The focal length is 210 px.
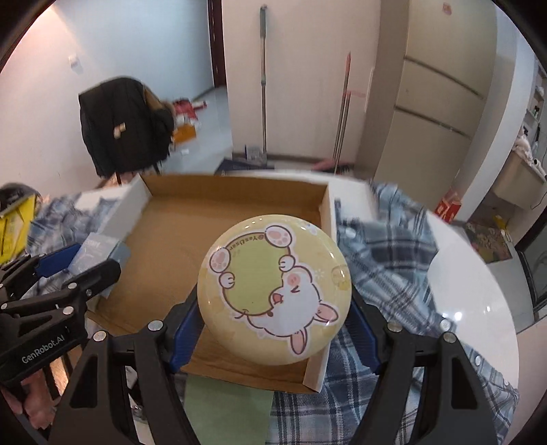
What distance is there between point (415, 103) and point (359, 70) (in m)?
0.52

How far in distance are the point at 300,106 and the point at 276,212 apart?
1.26 m

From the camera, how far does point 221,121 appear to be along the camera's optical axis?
2.21 meters

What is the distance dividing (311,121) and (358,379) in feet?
4.73

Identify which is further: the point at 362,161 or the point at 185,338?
the point at 362,161

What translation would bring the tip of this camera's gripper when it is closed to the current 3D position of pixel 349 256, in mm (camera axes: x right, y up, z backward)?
(75, 9, -68)

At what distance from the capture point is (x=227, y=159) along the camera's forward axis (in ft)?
5.29

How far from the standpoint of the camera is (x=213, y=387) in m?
0.12

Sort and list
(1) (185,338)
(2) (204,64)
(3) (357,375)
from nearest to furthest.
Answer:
(1) (185,338) → (3) (357,375) → (2) (204,64)

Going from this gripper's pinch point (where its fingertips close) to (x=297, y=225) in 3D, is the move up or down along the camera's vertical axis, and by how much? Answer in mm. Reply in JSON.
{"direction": "up", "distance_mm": 38}

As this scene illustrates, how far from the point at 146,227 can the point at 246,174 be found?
14.2 centimetres

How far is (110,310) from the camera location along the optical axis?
0.533ft

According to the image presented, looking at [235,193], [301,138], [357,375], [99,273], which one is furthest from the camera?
[301,138]

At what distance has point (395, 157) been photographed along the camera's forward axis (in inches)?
35.24

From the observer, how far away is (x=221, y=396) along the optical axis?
12.1 cm

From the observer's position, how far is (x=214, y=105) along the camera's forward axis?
2640 millimetres

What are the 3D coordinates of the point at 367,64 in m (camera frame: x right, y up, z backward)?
(0.582, 1.007, -0.900)

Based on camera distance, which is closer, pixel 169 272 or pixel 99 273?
pixel 99 273

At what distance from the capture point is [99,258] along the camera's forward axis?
0.12m

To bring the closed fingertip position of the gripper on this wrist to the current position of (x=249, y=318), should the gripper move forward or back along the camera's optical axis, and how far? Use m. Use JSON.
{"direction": "back", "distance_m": 0.049}

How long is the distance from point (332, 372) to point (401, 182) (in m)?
1.15

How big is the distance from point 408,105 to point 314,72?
64.0cm

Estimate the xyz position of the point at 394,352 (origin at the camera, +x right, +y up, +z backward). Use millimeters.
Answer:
(43, -44, -56)

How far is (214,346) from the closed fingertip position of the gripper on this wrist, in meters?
0.08

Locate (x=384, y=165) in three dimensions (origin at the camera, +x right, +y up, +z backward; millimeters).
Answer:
(584, 328, -954)

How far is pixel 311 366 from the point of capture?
0.426 feet

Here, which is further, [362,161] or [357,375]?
[362,161]
